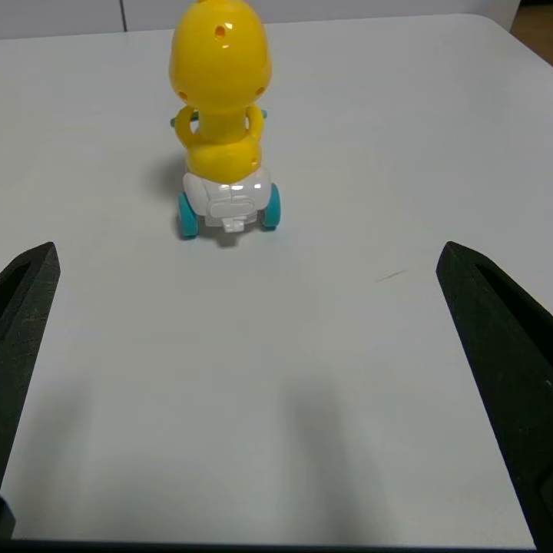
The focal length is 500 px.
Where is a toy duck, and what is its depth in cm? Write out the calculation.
Pixel: (222, 124)
Edge pixels: (171, 121), (265, 115)
Size in pixels = sqrt((265 - 171)**2 + (121 - 115)**2) = 94 px
Real size ~ 5.2 cm
Depth = focal length * real size / size in pixels = 500 * 5.2 / 94 = 27.7 cm
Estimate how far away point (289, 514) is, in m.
0.18
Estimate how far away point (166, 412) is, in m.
0.21
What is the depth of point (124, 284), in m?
0.27
